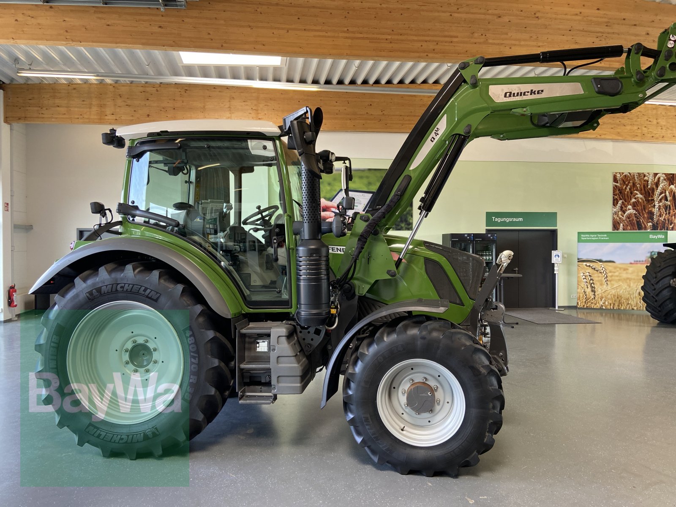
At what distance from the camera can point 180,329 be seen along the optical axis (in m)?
2.81

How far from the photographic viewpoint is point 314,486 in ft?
8.13

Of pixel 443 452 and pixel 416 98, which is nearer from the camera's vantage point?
pixel 443 452

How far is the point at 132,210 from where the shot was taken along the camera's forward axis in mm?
3178

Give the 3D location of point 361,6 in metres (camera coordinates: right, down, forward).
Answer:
(0.32, -3.46, 6.02)

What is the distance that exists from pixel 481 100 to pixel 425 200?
2.46 ft

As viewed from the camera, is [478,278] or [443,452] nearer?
[443,452]

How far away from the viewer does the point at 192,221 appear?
315 cm

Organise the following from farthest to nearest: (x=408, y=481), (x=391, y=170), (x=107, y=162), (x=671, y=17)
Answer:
(x=107, y=162)
(x=671, y=17)
(x=391, y=170)
(x=408, y=481)

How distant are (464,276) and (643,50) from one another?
1852 mm

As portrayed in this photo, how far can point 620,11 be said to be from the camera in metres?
6.38

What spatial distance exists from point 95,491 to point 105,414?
54cm

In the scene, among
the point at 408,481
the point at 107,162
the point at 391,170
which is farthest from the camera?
the point at 107,162

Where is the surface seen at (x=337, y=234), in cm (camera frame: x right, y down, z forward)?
(0, -12, 270)

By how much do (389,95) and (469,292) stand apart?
723 centimetres

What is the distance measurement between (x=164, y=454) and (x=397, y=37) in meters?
5.85

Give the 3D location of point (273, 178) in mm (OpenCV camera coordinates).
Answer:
(-466, -536, 3088)

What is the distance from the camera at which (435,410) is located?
8.84 feet

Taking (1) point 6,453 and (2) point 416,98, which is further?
(2) point 416,98

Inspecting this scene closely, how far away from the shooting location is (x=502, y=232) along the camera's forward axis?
10.3m

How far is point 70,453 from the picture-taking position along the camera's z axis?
2.89 metres

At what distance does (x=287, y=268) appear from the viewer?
3.07 metres

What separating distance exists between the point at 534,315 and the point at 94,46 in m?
9.13
